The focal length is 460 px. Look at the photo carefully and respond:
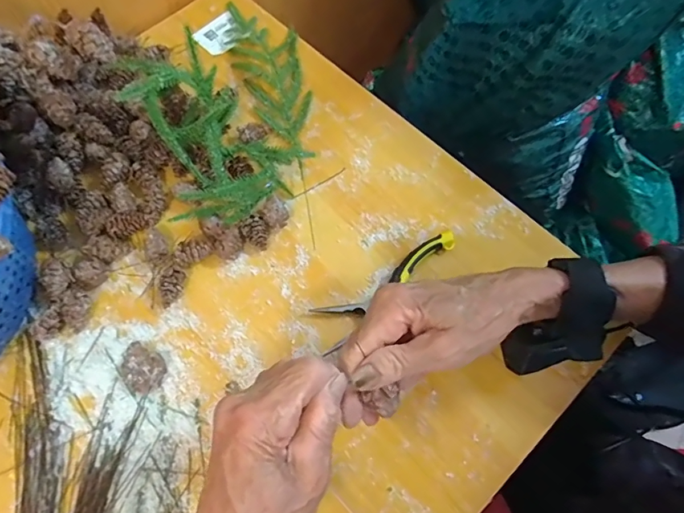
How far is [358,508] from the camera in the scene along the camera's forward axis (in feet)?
1.143

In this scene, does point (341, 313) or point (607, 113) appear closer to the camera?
point (341, 313)

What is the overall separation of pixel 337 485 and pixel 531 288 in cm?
21.2

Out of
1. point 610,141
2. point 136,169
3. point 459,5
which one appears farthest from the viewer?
point 610,141

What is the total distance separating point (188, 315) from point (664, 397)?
32.77 inches

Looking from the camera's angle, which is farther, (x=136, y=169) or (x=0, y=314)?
(x=136, y=169)

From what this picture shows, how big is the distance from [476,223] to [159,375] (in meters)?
0.317

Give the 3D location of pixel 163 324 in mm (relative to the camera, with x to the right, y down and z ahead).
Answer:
(-157, 60, 404)

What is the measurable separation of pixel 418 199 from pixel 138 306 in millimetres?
281

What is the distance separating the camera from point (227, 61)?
1.729 feet

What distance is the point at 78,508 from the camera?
1.144 feet

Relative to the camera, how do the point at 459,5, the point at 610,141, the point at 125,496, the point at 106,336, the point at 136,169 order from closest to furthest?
the point at 125,496, the point at 106,336, the point at 136,169, the point at 459,5, the point at 610,141

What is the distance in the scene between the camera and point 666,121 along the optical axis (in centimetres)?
69.5

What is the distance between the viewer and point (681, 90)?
2.227 feet

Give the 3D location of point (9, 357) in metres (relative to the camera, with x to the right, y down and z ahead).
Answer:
(-0.287, 0.087, 0.396)

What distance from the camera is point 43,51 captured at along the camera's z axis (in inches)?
13.14

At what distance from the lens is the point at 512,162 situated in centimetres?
67.1

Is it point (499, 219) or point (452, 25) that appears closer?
point (499, 219)

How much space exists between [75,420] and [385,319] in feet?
0.919

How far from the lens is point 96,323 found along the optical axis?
16.02 inches

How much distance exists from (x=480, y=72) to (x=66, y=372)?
56.7 cm

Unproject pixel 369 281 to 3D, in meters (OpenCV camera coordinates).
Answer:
(0.025, 0.023, 0.416)

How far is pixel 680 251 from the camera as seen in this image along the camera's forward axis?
0.299 m
